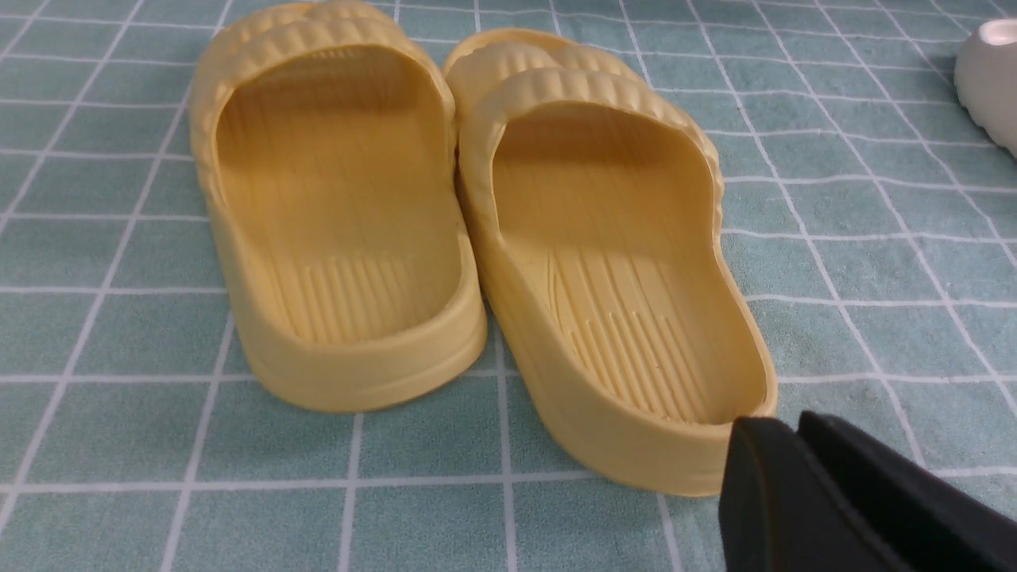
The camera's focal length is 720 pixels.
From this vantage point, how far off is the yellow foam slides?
about 26 centimeters
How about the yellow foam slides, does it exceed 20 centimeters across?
no
